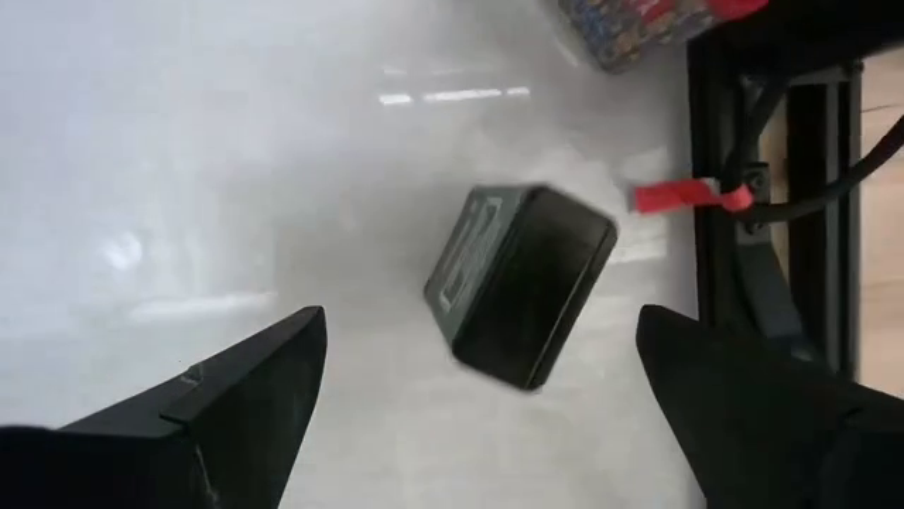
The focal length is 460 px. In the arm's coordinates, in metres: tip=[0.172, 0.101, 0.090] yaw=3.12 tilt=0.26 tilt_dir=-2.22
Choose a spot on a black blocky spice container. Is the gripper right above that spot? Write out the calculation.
Black blocky spice container: at (521, 283)
Spot straight below the gripper: (469, 296)
Error right in the image ~ 0.016 m
Error up in the image ~ 0.005 m
Image right, in the arm's axes = (cos(yaw), sin(yaw)) = (cos(3.12), sin(3.12)) = (-1.000, 0.022)
Image up, in the arm's axes = (-sin(yaw), cos(yaw)) = (-0.022, -1.000)
Move = error right * image right + error up * image up = 0.016 * (-1.000, 0.022) + 0.005 * (-0.022, -1.000) = (-0.016, -0.005) m
Target = tip + move = (0.172, 0.101) + (-0.016, -0.005) = (0.156, 0.096) m
Distance to move = sqrt((-0.016)**2 + (-0.005)**2) = 0.017 m
Lined up (within 0.02 m)? 0.017 < 0.02, so yes
